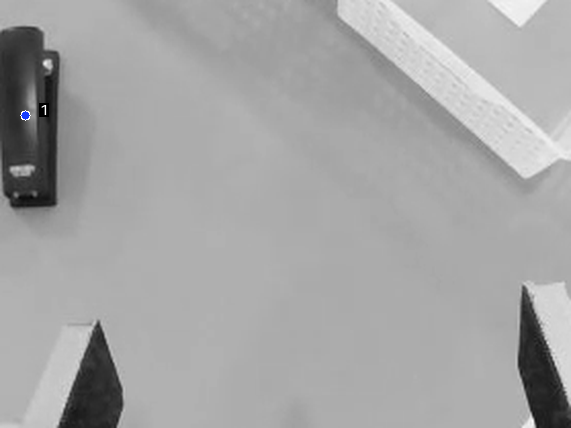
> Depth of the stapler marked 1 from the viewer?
18.5 inches.
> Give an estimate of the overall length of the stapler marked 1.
4.7 inches.
